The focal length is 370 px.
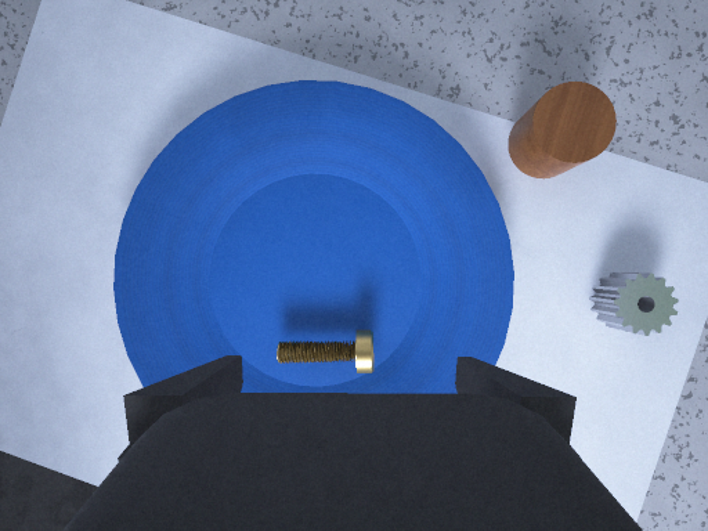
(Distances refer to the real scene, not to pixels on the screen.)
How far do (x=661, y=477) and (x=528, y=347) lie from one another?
103 millimetres

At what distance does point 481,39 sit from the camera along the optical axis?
8.38 inches

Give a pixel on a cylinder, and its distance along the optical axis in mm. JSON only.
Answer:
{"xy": [562, 130], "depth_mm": 179}

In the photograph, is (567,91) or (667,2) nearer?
(567,91)

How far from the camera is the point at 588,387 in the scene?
209mm

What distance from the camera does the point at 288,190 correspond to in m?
0.21

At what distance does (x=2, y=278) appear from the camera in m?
0.22

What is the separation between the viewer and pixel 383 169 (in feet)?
0.67

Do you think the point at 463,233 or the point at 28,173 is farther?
the point at 28,173

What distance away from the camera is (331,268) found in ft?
0.69

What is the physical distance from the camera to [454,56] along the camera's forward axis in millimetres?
213

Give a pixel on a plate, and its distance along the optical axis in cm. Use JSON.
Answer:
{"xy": [314, 245], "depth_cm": 21.2}

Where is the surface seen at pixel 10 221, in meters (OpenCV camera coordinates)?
(-0.206, -0.026, 0.223)

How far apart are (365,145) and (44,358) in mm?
226

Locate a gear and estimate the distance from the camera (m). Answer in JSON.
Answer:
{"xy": [624, 297], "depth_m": 0.188}

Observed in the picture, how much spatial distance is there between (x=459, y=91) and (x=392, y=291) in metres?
0.12

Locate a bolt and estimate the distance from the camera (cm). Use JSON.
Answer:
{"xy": [331, 351], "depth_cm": 19.6}

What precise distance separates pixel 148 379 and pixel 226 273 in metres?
0.07

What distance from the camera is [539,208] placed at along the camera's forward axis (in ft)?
0.69

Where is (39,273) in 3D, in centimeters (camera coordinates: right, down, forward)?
(-18.8, 0.5, 22.2)
